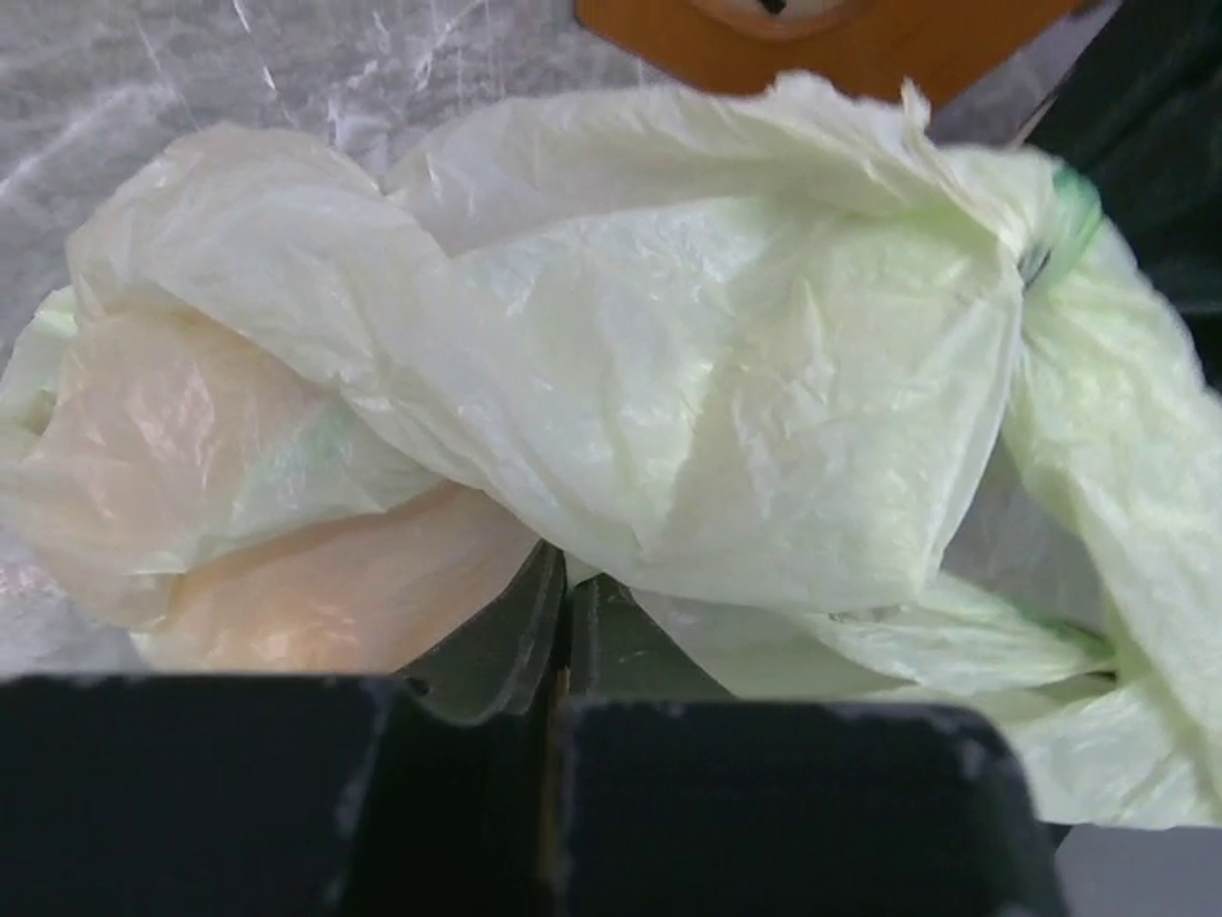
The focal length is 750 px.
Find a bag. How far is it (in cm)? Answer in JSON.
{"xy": [739, 342], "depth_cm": 11.8}
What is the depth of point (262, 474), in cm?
12.6
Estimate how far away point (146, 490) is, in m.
0.129
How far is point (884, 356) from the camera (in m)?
0.108
